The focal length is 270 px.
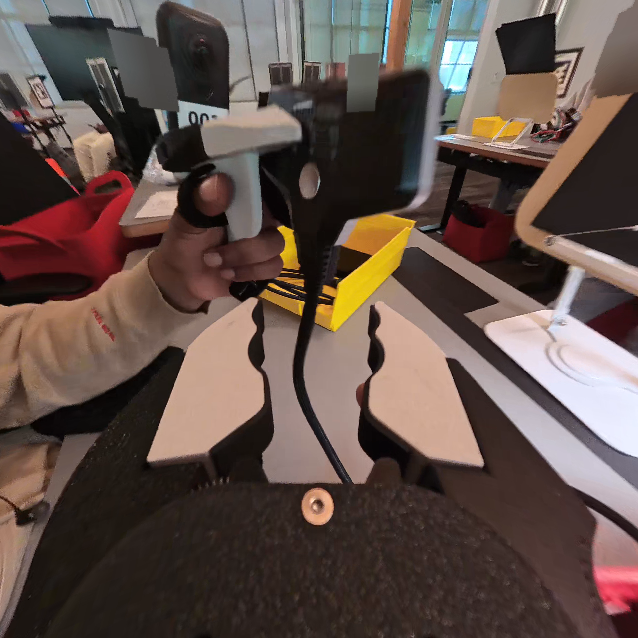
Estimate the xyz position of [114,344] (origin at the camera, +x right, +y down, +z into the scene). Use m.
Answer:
(-0.207, 0.026, 0.271)

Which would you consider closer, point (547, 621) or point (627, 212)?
point (547, 621)

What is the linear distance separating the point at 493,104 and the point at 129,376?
5.887 metres

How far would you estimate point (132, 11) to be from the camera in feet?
14.611

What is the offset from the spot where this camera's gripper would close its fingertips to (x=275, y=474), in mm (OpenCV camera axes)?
(-46, 174, 142)

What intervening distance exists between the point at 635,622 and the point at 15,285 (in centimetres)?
111.3

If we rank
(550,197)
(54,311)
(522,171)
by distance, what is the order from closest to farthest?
(54,311) → (550,197) → (522,171)

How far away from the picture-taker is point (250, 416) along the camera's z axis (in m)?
0.070

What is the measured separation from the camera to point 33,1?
409.2 centimetres

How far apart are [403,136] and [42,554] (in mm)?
129

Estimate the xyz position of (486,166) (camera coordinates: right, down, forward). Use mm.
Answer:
(1071, -977, 1713)

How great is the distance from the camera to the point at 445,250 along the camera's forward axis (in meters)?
0.660

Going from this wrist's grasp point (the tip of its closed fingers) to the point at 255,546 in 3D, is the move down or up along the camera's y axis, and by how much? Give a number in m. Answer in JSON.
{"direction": "down", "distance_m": 0.046}

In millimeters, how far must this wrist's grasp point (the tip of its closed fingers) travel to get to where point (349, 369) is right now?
265

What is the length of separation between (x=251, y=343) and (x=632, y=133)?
459mm

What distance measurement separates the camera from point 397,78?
0.081 meters

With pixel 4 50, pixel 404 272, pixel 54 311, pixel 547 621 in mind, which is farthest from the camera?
pixel 4 50

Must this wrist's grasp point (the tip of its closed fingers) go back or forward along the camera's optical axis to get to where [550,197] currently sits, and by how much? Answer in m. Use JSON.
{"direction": "forward", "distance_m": 0.205}

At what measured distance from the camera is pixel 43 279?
682mm

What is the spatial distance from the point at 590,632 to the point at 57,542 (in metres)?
0.087

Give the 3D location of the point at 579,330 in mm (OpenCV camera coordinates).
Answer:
(419, 18, 431)

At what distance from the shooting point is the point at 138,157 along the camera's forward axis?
2581 mm

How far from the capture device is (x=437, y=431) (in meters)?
0.067

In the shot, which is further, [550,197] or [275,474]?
[550,197]

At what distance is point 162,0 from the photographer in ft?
14.343

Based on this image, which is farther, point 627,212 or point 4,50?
point 4,50
